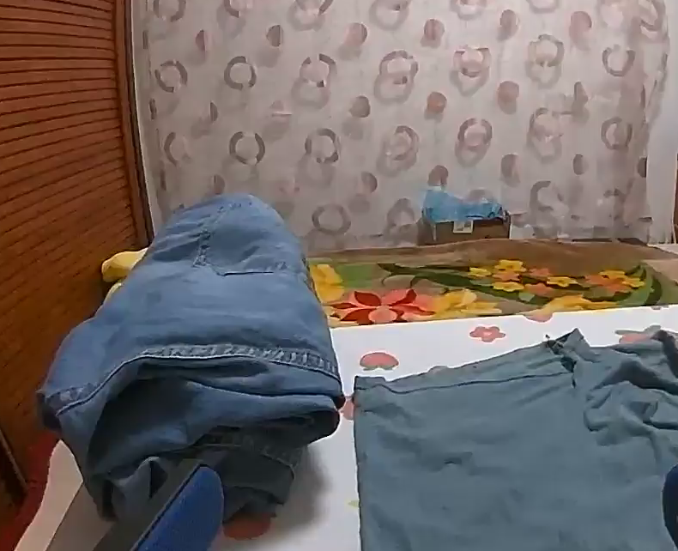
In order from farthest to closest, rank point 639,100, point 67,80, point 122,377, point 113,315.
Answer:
1. point 639,100
2. point 67,80
3. point 113,315
4. point 122,377

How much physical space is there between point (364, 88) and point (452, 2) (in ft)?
1.678

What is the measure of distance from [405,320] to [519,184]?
120.0cm

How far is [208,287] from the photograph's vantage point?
33.0 centimetres

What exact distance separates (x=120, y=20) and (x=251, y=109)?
995 millimetres

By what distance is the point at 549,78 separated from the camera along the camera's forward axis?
1.950 metres

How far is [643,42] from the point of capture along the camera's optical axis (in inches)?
72.15

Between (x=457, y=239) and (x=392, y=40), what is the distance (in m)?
0.860

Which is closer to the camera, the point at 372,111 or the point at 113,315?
the point at 113,315

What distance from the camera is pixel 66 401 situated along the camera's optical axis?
24.1 centimetres

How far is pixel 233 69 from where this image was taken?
6.917ft

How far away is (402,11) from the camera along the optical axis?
1957mm

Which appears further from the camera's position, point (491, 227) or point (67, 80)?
point (491, 227)

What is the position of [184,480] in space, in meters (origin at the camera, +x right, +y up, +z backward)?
(-0.033, -0.041, -0.101)

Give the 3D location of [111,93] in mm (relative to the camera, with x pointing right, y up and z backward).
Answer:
(-578, 455, -1186)

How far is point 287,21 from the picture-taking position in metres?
2.020

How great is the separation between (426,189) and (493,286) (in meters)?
0.952

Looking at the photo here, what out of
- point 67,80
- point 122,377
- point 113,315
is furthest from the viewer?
point 67,80

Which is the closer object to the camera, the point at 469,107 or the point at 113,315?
the point at 113,315

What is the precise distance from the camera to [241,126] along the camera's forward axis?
85.81 inches

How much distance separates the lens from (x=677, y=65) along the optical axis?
6.042 ft

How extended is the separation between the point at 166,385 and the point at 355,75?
78.45 inches

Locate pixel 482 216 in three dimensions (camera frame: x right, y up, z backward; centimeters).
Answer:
(55.0, 23.3, -199.5)
